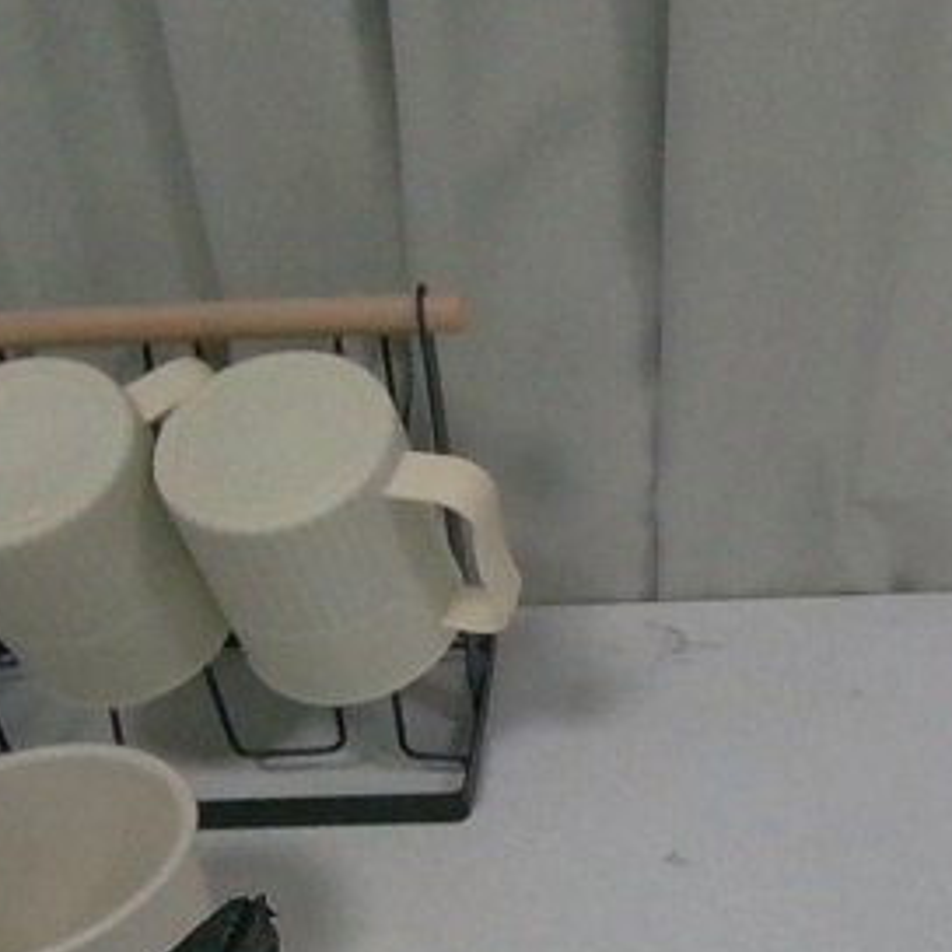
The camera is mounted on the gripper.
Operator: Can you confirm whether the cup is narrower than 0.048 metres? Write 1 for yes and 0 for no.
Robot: 0
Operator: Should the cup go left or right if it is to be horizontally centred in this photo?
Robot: Right.
